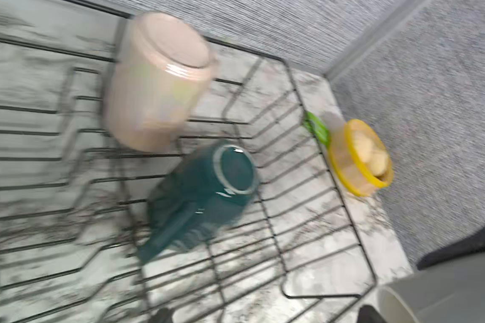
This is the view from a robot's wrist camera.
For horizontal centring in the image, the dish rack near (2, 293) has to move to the right.
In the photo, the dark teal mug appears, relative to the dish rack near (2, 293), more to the right.
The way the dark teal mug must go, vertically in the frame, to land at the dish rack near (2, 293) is down.
